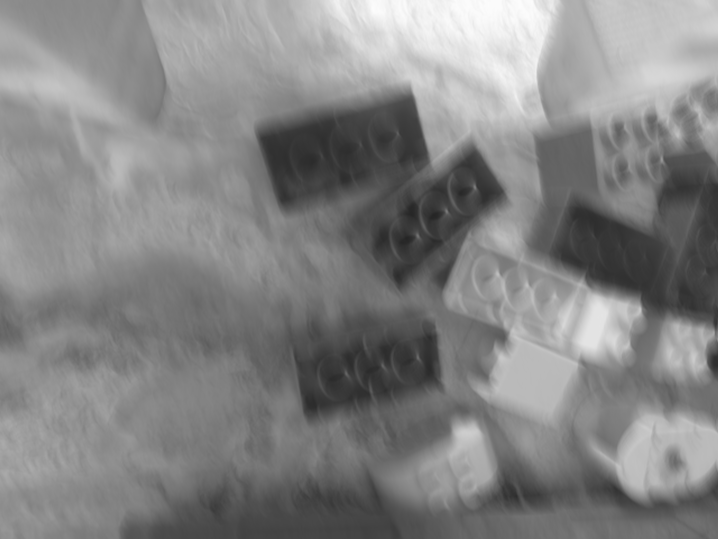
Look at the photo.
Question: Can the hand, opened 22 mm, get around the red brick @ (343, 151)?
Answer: no

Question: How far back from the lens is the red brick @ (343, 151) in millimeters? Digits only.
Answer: 173

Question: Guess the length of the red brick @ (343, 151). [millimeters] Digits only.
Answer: 63

